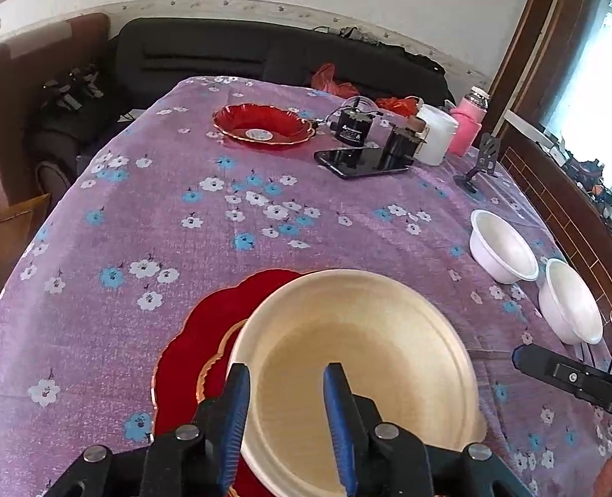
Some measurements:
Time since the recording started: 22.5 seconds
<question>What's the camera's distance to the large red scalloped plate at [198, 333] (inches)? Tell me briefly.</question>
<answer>Approximately 7.3 in.</answer>
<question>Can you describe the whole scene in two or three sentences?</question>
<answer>A table with a purple floral cloth holds a large cream dish, red plates with wavy edges, and two small white bowls. Towards the far side are a phone, a white container, a pink bottle and some small items, with a black sofa behind the table. The dark fingers of a gripper reach in from the bottom edge, and part of another dark device shows at the right.</answer>
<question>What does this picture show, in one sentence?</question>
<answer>A black two-fingered gripper is held over dishes on a table covered with a flowered cloth.</answer>
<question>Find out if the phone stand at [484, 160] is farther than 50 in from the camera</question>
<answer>no</answer>
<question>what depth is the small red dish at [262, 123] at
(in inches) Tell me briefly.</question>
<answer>About 20.2 in from the camera.</answer>
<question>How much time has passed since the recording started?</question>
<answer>22.5 seconds</answer>
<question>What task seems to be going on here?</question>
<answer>Handling or arranging dishes</answer>
